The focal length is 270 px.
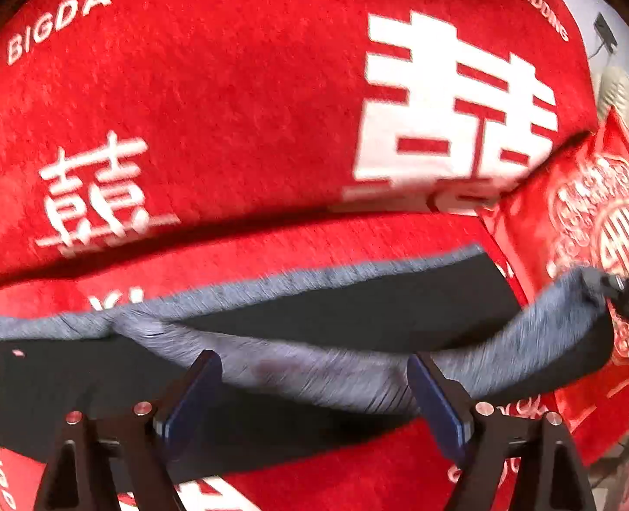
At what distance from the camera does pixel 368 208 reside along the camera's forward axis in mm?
348

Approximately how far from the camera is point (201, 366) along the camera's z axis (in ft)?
0.313

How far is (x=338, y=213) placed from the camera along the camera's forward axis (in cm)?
33.6

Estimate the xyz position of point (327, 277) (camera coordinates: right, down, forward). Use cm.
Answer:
(1.3, 2.1, 26.7)

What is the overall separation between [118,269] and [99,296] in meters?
0.042

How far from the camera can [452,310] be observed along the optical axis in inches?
10.84

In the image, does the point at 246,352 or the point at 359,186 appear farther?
the point at 359,186

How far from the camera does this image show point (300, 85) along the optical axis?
0.703 feet

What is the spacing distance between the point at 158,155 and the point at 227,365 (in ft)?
0.665

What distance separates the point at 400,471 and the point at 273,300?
0.204 m

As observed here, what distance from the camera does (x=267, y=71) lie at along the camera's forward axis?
19.8cm

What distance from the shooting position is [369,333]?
0.240 meters

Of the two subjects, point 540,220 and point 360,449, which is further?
point 540,220

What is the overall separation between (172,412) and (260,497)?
6.86 inches

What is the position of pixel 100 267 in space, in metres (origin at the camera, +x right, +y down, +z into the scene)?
(-0.269, 0.008, 0.259)

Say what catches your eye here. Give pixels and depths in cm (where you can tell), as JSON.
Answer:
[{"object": "pants", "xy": [355, 326], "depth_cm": 24.1}, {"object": "grey patterned band", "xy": [320, 366]}, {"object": "red embroidered cushion", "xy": [607, 217]}]

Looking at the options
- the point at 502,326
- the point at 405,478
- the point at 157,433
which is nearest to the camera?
the point at 157,433

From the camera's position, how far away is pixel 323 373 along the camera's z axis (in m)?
0.210
